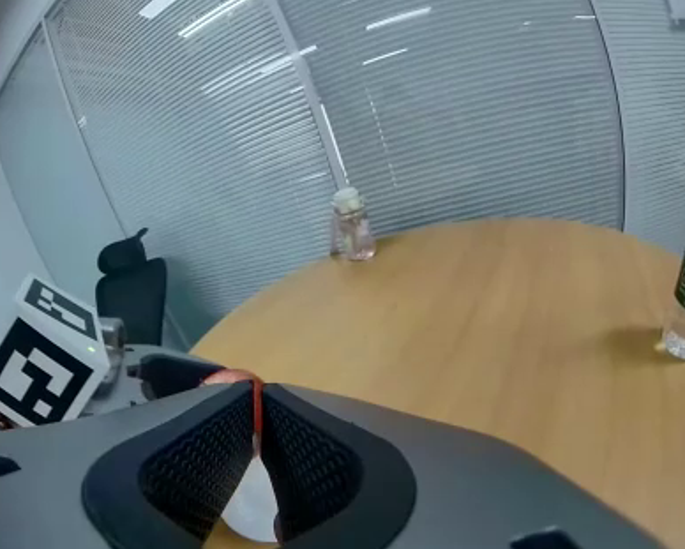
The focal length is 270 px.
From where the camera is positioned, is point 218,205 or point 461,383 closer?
point 461,383

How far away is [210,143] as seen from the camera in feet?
2.643

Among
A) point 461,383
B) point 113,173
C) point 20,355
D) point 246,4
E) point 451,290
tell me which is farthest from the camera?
point 113,173

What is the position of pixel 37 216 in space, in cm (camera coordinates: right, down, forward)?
(-189.8, -34.1, 95.5)

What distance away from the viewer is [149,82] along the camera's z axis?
2.232 ft

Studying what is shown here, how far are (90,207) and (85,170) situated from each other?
20.0 cm

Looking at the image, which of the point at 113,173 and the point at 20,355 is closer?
the point at 20,355

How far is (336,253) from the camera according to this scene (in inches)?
30.73

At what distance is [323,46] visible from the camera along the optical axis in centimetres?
66.8

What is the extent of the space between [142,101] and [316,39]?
2.350ft

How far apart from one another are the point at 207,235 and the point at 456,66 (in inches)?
41.90

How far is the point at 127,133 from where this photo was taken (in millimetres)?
769

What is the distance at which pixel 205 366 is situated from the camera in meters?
0.226

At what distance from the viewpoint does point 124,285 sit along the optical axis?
82.1cm

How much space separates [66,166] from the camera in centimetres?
81.8

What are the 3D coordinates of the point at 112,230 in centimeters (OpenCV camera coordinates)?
(-112.0, -20.5, 97.9)

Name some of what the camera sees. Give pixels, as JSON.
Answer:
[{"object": "glass jar", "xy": [352, 225]}]

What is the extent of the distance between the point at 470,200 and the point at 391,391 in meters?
0.745
